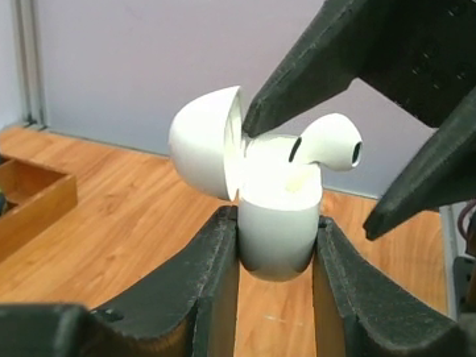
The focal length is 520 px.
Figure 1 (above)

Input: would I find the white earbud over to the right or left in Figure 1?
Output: right
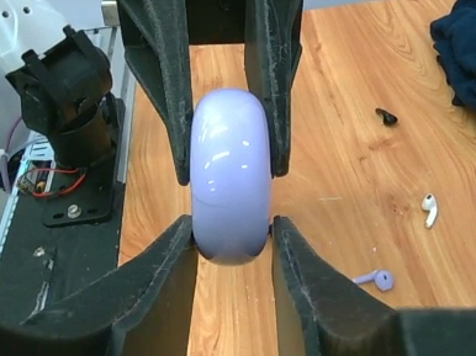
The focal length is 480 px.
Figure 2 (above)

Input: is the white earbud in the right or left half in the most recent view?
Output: right
